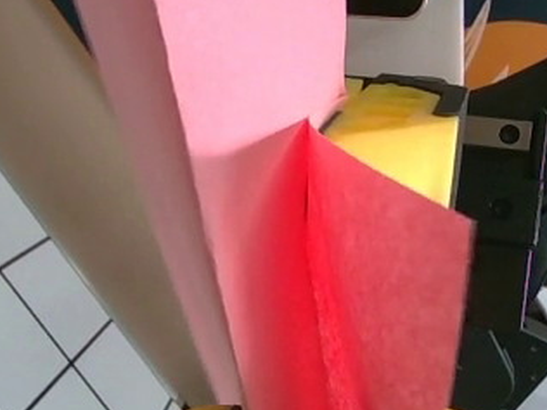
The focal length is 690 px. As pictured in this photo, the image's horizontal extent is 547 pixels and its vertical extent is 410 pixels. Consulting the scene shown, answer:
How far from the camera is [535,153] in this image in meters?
0.201

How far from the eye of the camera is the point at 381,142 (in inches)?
5.16

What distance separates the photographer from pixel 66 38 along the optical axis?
0.717m

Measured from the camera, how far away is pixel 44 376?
0.562 m

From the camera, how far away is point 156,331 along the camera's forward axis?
77.1cm

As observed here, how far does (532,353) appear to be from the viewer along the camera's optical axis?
304 millimetres

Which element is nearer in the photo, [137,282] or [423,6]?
[423,6]

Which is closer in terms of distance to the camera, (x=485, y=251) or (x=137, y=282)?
(x=485, y=251)

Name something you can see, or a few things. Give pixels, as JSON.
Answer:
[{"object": "bunched paper", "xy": [213, 30]}]

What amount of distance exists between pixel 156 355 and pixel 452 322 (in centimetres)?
70.2

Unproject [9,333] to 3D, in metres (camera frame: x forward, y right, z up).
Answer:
(0.556, -0.208, -0.101)

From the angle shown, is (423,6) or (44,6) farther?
(44,6)

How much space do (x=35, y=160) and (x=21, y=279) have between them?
7.18 inches

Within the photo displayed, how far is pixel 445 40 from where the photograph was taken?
7.92 inches

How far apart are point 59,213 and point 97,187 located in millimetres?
50

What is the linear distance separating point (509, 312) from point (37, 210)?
0.580 m

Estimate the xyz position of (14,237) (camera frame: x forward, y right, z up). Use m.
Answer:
(0.629, -0.232, -0.029)

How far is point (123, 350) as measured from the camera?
67.5 centimetres
